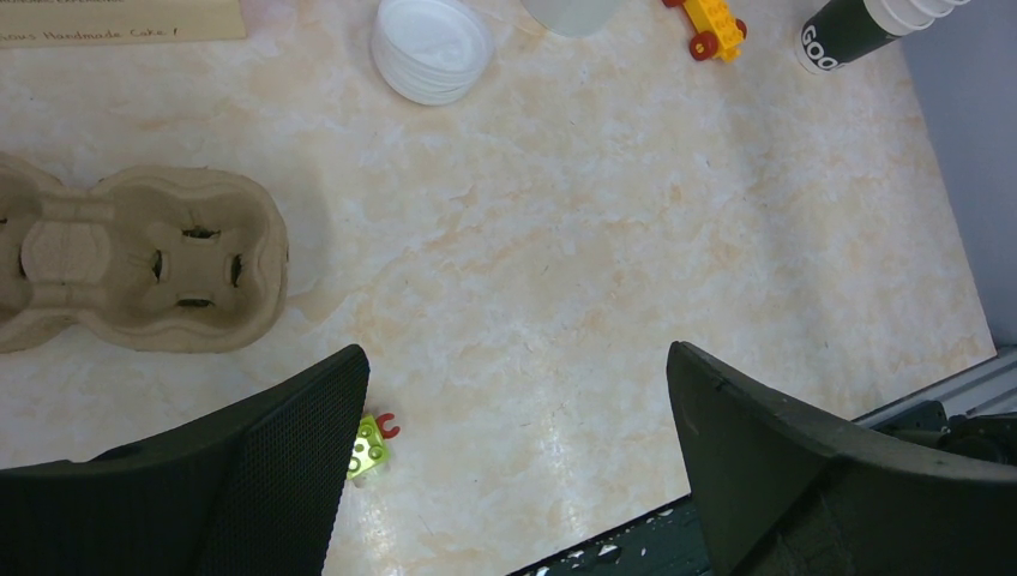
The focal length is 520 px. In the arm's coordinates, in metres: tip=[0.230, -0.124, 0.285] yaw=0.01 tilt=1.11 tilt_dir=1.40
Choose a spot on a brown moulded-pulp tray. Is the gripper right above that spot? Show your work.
Brown moulded-pulp tray: at (146, 257)
Where the gripper would land: (398, 380)
Error right in the picture ≈ -0.161 m
Error up in the picture ≈ 0.071 m
Picture right, in the arm's axes = (cos(yaw), sin(yaw)) = (cos(0.01), sin(0.01)) = (1.000, 0.010)
Picture up, in the arm's axes = (-sin(yaw), cos(yaw)) = (-0.010, 1.000)
Move = error right × picture right + error up × picture up = -0.161 × (1.000, 0.010) + 0.071 × (-0.010, 1.000) = (-0.162, 0.069) m
Goal = tip + move = (0.230, -0.124) + (-0.162, 0.069) = (0.068, -0.055) m
Distance to move = √((-0.162)² + 0.069²) = 0.176 m
Lined up (within 0.02 m)? 0.176 ≥ 0.02, so no
